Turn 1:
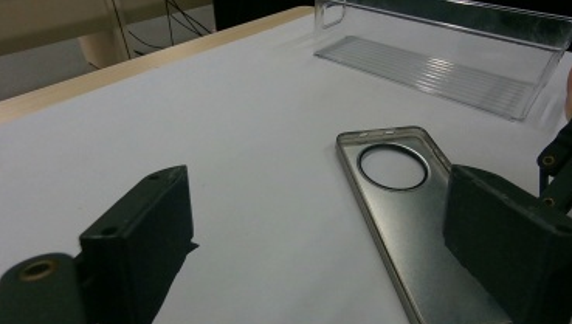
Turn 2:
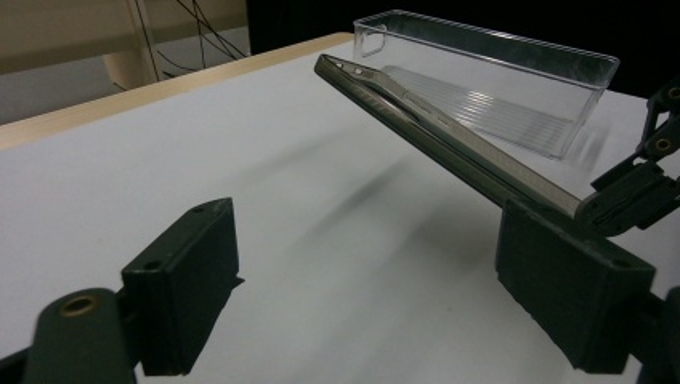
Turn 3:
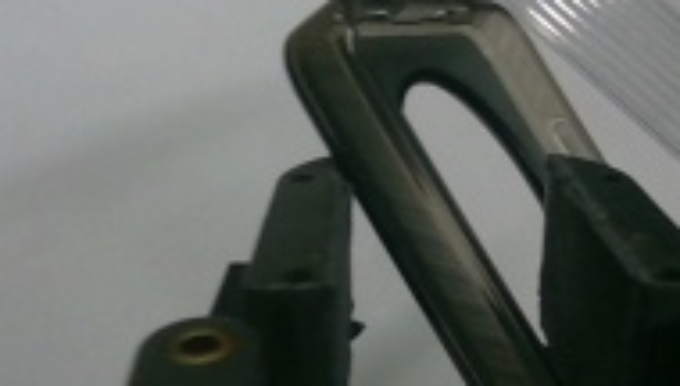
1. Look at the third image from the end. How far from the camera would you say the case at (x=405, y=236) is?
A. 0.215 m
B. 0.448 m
A
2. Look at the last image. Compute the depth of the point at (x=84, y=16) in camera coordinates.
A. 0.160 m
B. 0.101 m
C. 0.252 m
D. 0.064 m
C
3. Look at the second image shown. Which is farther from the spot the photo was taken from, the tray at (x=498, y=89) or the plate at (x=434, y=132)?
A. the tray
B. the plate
A
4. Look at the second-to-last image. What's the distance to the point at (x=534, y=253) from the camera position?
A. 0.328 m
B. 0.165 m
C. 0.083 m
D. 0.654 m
C
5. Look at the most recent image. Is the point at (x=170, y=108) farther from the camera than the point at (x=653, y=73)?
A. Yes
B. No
B
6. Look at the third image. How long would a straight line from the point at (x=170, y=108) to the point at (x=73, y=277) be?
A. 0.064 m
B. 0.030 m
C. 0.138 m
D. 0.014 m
A
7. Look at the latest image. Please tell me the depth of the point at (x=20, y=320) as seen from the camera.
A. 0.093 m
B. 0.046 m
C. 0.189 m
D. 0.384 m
C
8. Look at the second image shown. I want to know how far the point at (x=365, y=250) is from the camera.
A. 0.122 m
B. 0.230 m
B
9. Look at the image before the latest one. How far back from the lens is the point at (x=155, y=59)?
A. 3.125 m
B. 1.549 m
B
